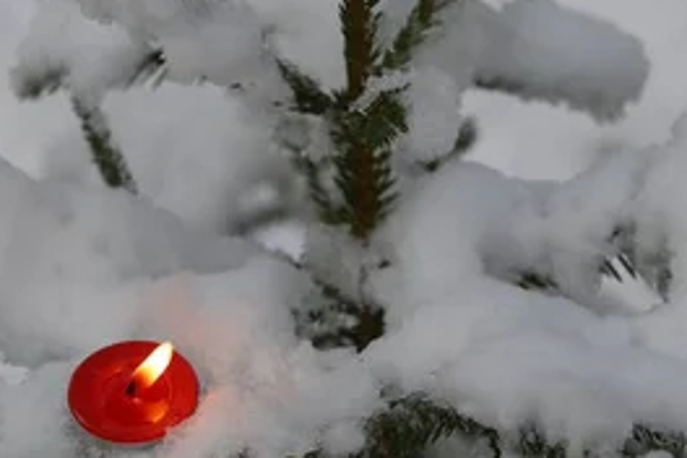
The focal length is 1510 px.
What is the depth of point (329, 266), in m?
0.567
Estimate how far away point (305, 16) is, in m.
0.525
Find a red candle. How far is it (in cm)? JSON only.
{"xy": [134, 391], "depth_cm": 45.6}
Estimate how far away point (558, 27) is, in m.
0.621
